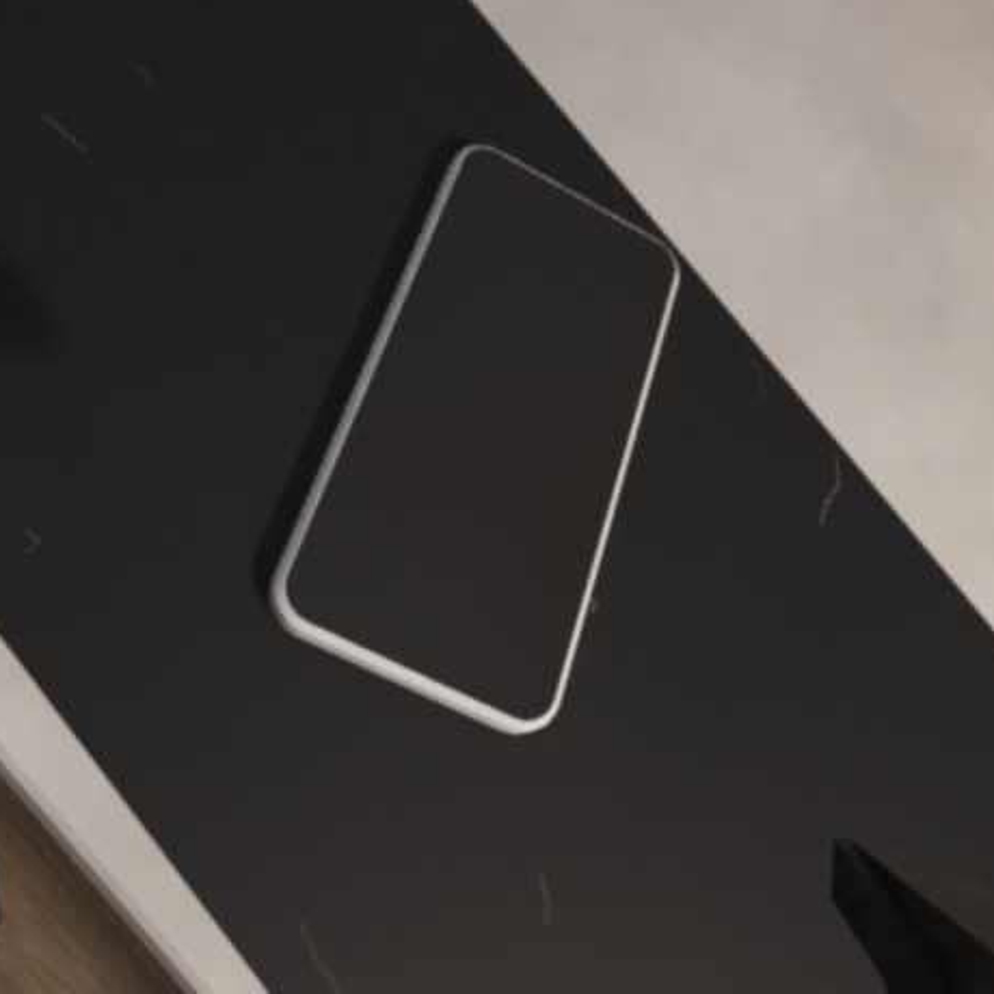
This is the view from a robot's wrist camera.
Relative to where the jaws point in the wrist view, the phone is 19 millimeters up.
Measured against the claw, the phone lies right.
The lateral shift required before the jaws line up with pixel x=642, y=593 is 66 millimeters to the right.
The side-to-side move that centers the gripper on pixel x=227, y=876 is 38 millimeters to the left.
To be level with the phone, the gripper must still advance 163 millimeters.
